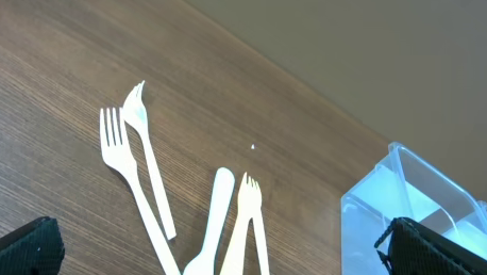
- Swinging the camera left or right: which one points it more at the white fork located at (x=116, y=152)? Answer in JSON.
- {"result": "left"}
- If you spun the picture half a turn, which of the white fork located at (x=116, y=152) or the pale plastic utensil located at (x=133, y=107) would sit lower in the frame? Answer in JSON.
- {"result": "the pale plastic utensil"}
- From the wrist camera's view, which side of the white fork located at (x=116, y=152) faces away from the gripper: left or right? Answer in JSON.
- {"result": "left"}
